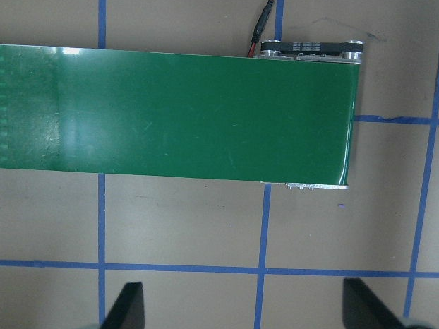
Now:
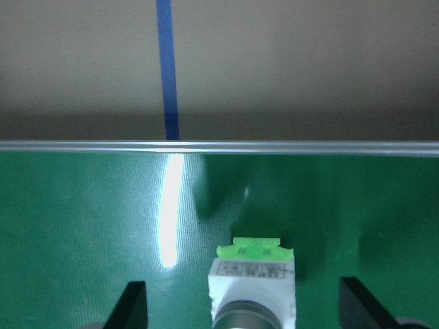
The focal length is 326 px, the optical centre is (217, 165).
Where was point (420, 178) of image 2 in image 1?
[198, 65]
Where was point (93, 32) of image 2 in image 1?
[64, 7]
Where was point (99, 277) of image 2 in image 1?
[58, 114]
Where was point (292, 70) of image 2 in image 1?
[162, 36]
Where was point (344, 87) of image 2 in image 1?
[185, 46]
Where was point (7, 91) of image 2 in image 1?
[6, 32]
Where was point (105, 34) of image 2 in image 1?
[70, 8]
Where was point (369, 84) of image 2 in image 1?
[195, 45]
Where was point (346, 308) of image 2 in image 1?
on the gripper
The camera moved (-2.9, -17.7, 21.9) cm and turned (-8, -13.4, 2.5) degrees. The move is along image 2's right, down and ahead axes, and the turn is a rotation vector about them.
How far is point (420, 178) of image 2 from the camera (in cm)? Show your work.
Same point in image 1: (198, 65)
Lens distortion: small
With the camera's turn undone = (198, 65) rotated by (8, 13.4, -2.5) degrees = (270, 10)
Parallax in y = 10 - 178 = -168 px
Pixels from centre = 10 - 165 = -155 px
Depth = (focal length × move down - pixels from centre × move ahead) / parallax = (326 × (-17.7) - (-155) × 21.9) / (-168) = (-5770.2 - (-3394.5)) / (-168) = -2375.7 / (-168) = 14.1 cm
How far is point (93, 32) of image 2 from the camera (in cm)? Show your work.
Same point in image 1: (64, 7)
Lens distortion: small
With the camera's turn undone = (64, 7) rotated by (8, 13.4, -2.5) degrees = (134, -32)
Parallax in y = -32 - 32 = -64 px
Pixels from centre = -32 - 165 = -197 px
Depth = (focal length × move down - pixels from centre × move ahead) / parallax = (326 × (-17.7) - (-197) × 21.9) / (-64) = (-5770.2 - (-4314.3)) / (-64) = -1455.9 / (-64) = 22.7 cm
